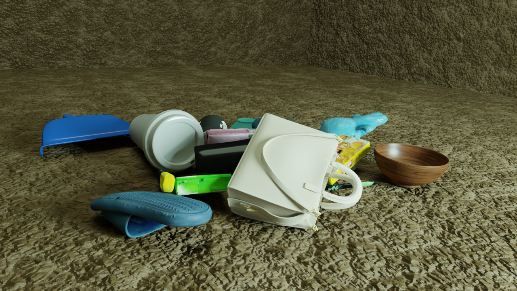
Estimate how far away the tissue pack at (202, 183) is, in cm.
64.1
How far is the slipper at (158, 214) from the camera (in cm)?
55.4
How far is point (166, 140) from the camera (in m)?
0.772
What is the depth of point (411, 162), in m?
0.751
